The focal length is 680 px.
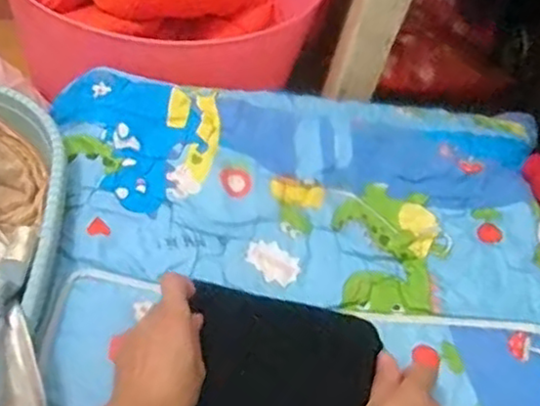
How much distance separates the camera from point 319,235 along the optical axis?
0.67m

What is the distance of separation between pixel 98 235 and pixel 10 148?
15.3 cm

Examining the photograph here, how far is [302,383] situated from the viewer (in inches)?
21.85

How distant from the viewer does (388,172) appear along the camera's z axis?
2.405 feet

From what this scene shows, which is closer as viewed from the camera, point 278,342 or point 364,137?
point 278,342

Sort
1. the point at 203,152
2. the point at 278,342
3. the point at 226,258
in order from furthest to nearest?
the point at 203,152 > the point at 226,258 > the point at 278,342

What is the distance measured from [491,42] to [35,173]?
0.73 meters

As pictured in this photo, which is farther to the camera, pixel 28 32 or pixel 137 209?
pixel 28 32

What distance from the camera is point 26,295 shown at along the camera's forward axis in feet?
1.74

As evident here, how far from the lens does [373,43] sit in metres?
0.83

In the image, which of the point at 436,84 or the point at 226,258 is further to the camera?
the point at 436,84

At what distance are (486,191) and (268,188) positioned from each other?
225mm

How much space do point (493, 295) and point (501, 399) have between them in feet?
0.33

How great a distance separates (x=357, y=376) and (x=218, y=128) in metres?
0.30

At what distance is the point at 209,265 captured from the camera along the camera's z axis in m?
0.63

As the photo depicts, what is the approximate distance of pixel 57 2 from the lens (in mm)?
924

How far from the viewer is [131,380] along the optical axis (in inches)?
18.85

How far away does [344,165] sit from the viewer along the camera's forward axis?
727 mm

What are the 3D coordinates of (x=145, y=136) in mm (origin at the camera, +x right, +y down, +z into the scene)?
(-131, -70, 709)

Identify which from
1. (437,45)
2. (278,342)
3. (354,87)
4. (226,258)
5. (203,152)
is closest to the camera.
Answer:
(278,342)

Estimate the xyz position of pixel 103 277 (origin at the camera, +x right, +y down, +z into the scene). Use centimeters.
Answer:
(-15.0, 6.7, 60.4)

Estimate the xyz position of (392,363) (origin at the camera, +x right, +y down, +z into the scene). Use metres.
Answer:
(0.095, 0.127, 0.566)

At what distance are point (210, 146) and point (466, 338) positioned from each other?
0.30 metres
